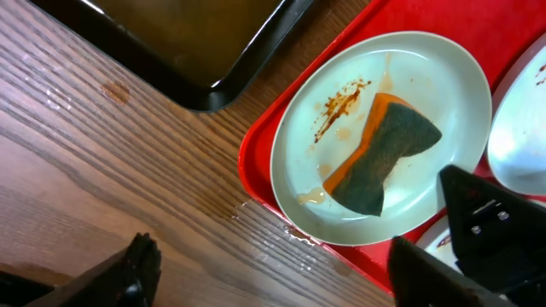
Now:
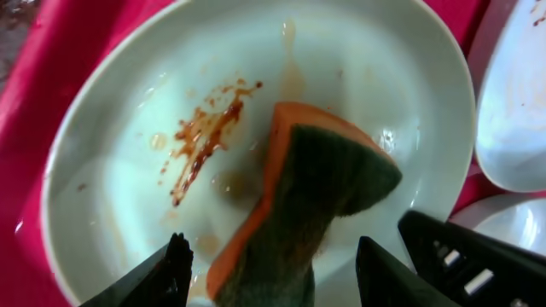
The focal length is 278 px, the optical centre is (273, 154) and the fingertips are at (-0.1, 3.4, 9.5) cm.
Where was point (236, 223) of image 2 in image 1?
[344, 158]
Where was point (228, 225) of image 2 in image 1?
[339, 159]
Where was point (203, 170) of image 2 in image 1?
[333, 125]
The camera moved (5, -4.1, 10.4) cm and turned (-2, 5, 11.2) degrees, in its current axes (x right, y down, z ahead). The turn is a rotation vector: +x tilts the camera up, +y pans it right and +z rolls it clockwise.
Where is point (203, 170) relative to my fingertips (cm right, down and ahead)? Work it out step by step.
Match in image 1: (333, 125)
Lens distortion: small
With the camera's turn undone = (333, 125) rotated by (2, -5, -11.2) degrees = (301, 107)
Disparity in x = 301 − 203 = 98 px
Pixels from centre = 301 − 273 = 28 px
Depth = (focal length × move right − pixels from centre × move ahead) / disparity = (278 × 5 − 28 × 10.4) / 98 = (1390 − 291.2) / 98 = 1098.8 / 98 = 11.2 cm
Right of the camera = (x − centre x) × depth / focal length = (203 − 273) × 11.2 / 278 = -2.8 cm
Down from the camera = (y − centre y) × depth / focal length = (170 − 154) × 11.2 / 278 = 0.6 cm
Offset = (right, down, depth) − fingertips = (-2.8, 0.6, 11.2) − (-0.1, 3.4, 9.5) = (-2.7, -2.8, 1.7) cm
Is that point where the fingertips would close? no
